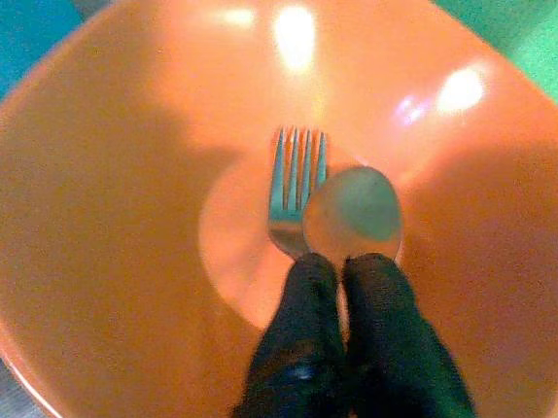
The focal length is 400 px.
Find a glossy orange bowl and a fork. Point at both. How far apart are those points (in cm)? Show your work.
Glossy orange bowl: pixel (178, 203), depth ≈ 15.0 cm
Fork: pixel (288, 198), depth ≈ 16.1 cm
Gap across the image ≈ 4.1 cm
Depth gap = 16.1 - 15.0 = 1.1 cm
Total distance = sqrt(gap across the image^2 + depth gap^2) = sqrt(4.1^2 + 1.1^2) = 4.2 cm
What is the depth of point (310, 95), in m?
0.16
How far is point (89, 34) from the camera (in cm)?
11.6
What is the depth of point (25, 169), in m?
0.11
